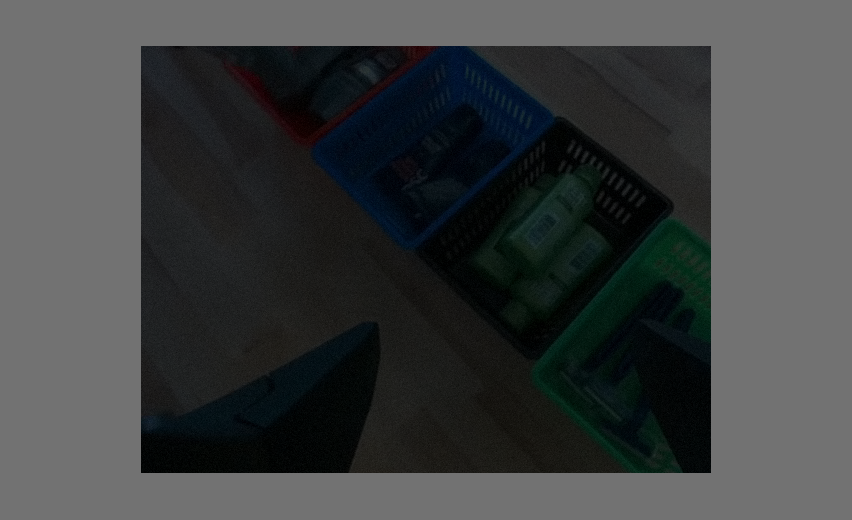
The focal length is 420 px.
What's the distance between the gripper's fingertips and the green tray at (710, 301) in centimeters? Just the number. 26.0
